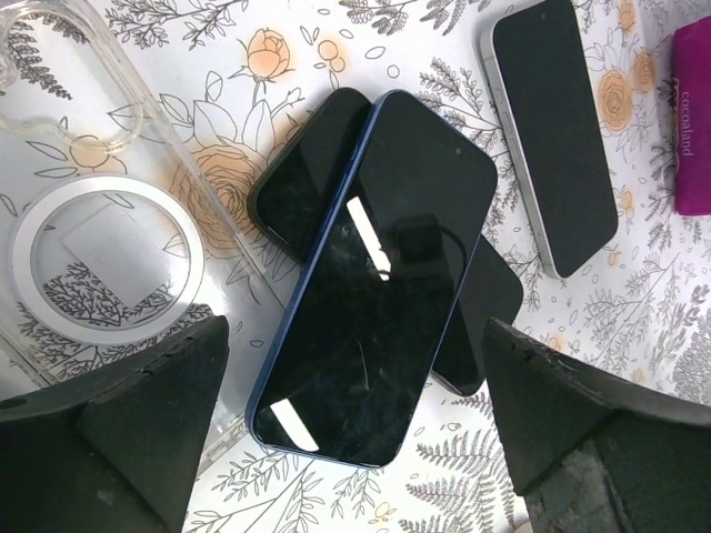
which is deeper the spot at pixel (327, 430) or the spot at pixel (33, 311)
spot at pixel (327, 430)

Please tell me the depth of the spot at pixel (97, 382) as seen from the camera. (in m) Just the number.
0.086

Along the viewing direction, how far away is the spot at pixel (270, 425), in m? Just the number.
0.153

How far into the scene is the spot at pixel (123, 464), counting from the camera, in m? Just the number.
0.084

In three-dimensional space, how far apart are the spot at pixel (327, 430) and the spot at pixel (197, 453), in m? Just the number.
0.056

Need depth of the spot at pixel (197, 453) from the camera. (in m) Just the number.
0.122

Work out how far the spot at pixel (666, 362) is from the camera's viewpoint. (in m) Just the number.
0.338

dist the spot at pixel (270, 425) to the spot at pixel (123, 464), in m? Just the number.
0.073

